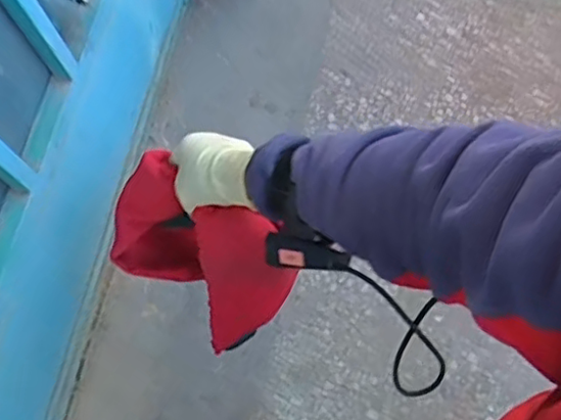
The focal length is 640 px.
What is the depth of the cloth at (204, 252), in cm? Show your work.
Endpoints: (126, 182), (276, 314)
Actual size ≈ 20.5 cm
Apparent size = √((276 − 126)² + (314 − 182)²) = 200 px
Distance = focal length × actual size ÷ apparent size = 640 × 20.5 ÷ 200 = 65.6 cm
